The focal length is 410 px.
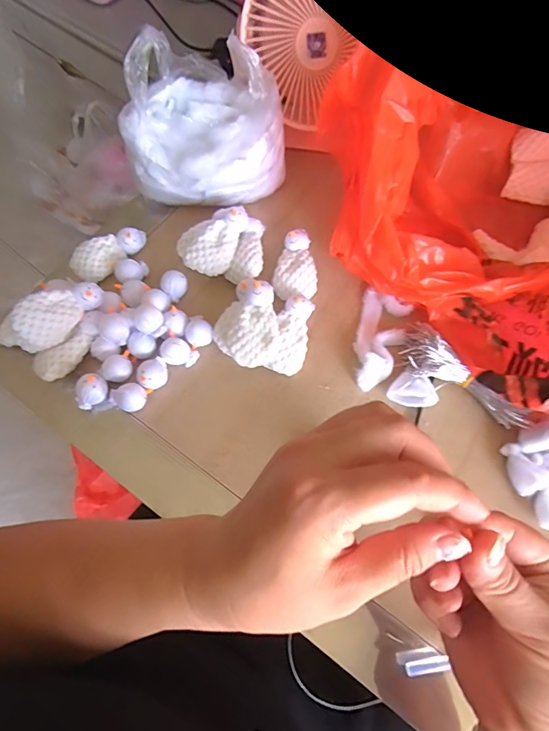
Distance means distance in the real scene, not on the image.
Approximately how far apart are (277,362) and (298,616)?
0.767 ft

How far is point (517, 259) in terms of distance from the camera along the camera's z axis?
369 millimetres

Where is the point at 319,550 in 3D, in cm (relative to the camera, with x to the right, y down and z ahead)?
(1.7, 6.9, 15.1)

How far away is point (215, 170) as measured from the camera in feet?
1.30

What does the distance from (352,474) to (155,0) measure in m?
1.34

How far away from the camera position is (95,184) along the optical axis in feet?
3.99

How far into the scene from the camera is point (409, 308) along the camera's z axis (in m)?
0.40

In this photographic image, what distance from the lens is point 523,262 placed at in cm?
36.2

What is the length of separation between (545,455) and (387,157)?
0.894 feet

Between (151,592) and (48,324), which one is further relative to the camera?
(48,324)

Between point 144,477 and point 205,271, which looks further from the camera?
point 205,271

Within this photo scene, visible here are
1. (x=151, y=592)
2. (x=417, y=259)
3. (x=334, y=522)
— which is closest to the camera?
(x=334, y=522)

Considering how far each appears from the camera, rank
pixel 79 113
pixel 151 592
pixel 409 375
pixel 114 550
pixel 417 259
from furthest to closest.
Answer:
pixel 79 113 > pixel 409 375 > pixel 417 259 > pixel 114 550 > pixel 151 592

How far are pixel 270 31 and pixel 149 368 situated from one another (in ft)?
1.19

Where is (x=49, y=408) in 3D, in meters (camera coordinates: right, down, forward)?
(-0.202, 0.039, 0.366)

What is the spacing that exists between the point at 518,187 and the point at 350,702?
0.49m

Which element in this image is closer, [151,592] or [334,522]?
[334,522]

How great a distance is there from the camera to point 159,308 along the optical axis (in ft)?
1.25

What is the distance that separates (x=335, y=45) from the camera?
0.39 metres

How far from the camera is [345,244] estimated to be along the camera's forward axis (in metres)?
0.36

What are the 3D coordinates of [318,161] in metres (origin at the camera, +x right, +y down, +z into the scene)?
(0.050, -0.234, 0.468)

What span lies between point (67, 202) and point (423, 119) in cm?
122.0

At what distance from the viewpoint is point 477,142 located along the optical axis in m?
0.39
